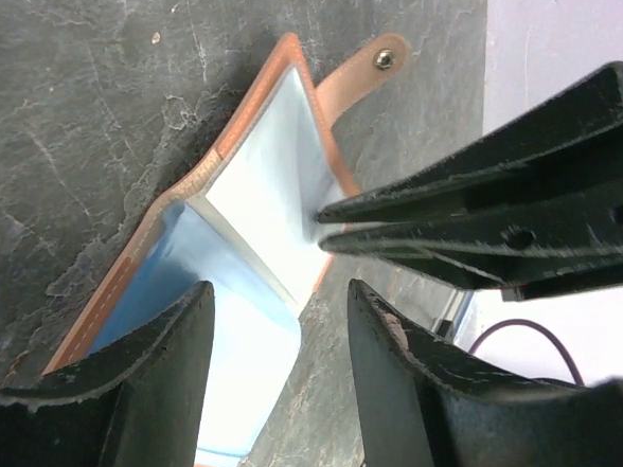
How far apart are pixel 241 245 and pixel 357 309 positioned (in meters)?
0.058

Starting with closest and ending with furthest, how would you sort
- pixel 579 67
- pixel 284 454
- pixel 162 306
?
pixel 162 306
pixel 284 454
pixel 579 67

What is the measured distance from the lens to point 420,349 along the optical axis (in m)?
0.090

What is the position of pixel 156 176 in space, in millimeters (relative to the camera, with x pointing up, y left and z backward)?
(17, 47, -137)

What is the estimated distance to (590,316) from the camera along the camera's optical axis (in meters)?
0.637

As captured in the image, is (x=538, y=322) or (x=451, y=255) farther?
(x=538, y=322)

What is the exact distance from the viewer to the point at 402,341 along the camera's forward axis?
0.094 meters

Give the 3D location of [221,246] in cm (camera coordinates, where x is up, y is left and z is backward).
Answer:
(-0.4, 3.1, -15.4)

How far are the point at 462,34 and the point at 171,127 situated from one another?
361mm

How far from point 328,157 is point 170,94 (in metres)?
0.092

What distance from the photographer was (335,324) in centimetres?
26.2

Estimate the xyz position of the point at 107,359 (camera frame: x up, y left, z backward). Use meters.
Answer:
(-0.023, 0.038, -0.082)

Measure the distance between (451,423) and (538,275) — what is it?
15.0 centimetres

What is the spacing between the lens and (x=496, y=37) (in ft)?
1.752

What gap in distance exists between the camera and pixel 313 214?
0.209 m

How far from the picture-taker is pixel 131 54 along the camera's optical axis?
12.4 centimetres

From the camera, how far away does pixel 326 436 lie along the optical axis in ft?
0.894

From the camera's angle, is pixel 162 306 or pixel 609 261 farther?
pixel 609 261

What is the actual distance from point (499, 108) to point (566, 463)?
23.35 inches

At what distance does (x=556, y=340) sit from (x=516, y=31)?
1.383 feet

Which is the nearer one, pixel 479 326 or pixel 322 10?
pixel 322 10

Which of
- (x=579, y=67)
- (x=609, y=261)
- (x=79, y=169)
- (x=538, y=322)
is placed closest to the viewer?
(x=79, y=169)

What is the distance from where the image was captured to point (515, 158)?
171 millimetres
